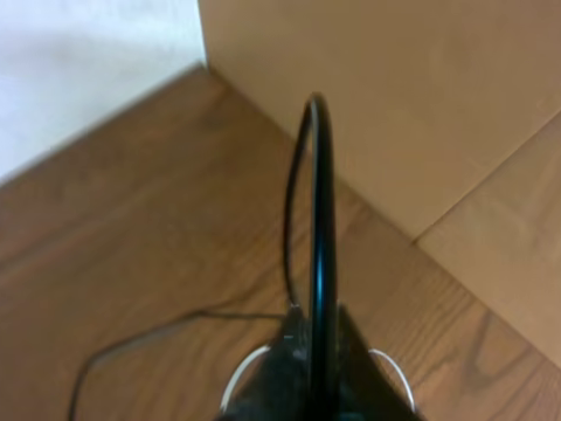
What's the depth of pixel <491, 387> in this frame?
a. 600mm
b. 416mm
b
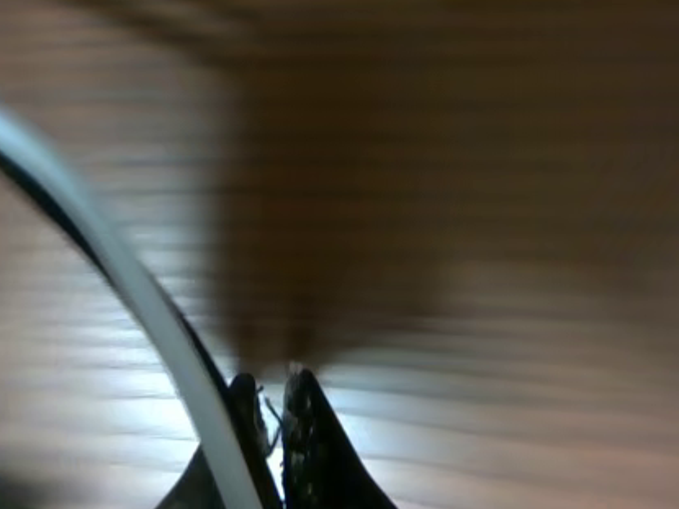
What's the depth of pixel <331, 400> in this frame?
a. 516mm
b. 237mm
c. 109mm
c
